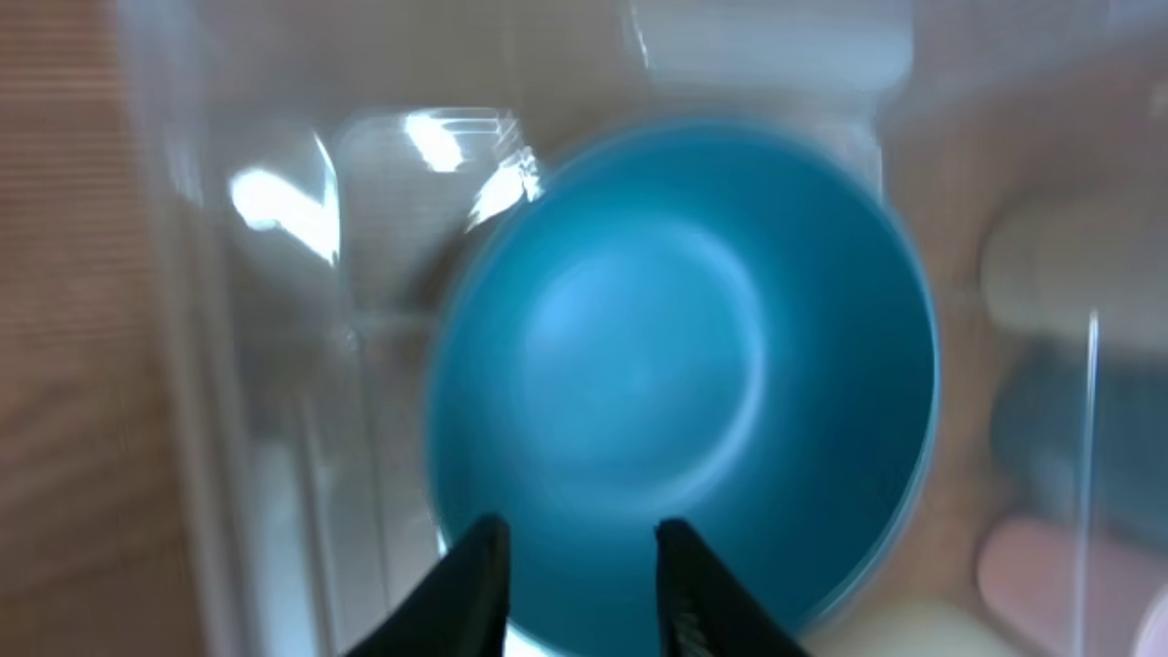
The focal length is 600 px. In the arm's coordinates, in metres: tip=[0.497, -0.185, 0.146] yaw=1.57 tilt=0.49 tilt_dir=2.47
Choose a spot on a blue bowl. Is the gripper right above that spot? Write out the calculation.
Blue bowl: at (687, 371)
Where the gripper would land: (465, 385)
Gap right in the picture: about 0.083 m
Gap up in the picture: about 0.007 m
Picture right, in the arm's axes = (cos(yaw), sin(yaw)) = (cos(1.57), sin(1.57)) = (0.001, 1.000)
Picture up, in the arm's axes = (-sin(yaw), cos(yaw)) = (-1.000, 0.001)
Move = gap right * picture right + gap up * picture up = 0.083 * (0.001, 1.000) + 0.007 * (-1.000, 0.001) = (-0.007, 0.083) m
New position = tip + move = (0.497, -0.185) + (-0.007, 0.083) = (0.490, -0.102) m
Distance to move = sqrt((-0.007)^2 + 0.083^2) = 0.083 m
Lined up (within 0.02 m)? 0.083 >= 0.02, so no
